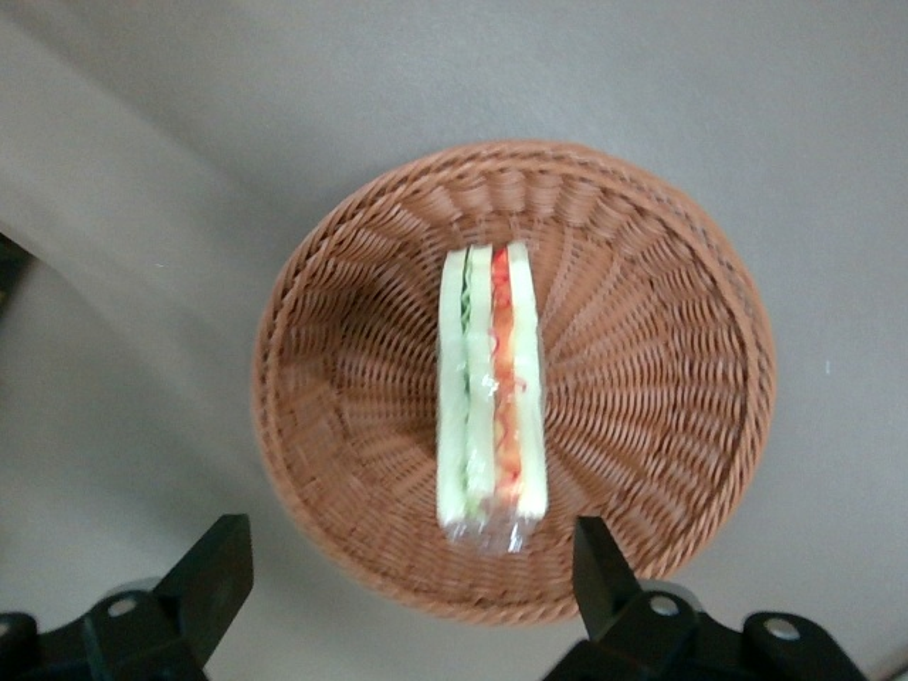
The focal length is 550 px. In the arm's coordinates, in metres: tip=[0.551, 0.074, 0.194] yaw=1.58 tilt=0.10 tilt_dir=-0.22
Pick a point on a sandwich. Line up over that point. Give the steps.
Sandwich: at (490, 397)
Spot straight below the gripper: (437, 395)
Error right in the image ≈ 0.026 m
Error up in the image ≈ 0.001 m
Image right, in the arm's axes = (cos(yaw), sin(yaw)) = (cos(1.58), sin(1.58)) = (-0.009, 1.000)
Image up, in the arm's axes = (-sin(yaw), cos(yaw)) = (-1.000, -0.009)
Move = error right × image right + error up × image up = 0.026 × (-0.009, 1.000) + 0.001 × (-1.000, -0.009) = (-0.001, 0.026) m
Target = tip + move = (0.551, 0.074) + (-0.001, 0.026) = (0.550, 0.100) m
Length of the move = √((-0.001)² + 0.026²) = 0.026 m
Lined up already (within 0.02 m)? 0.026 ≥ 0.02, so no
